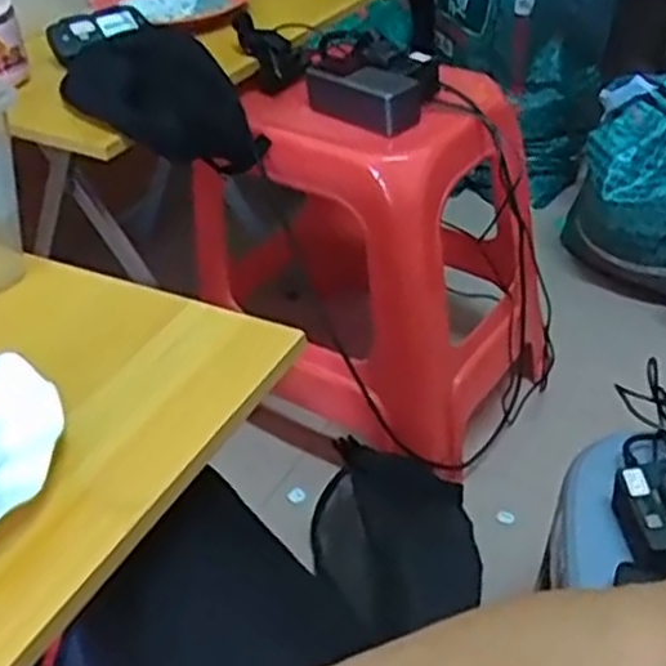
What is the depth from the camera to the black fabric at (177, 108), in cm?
92.1
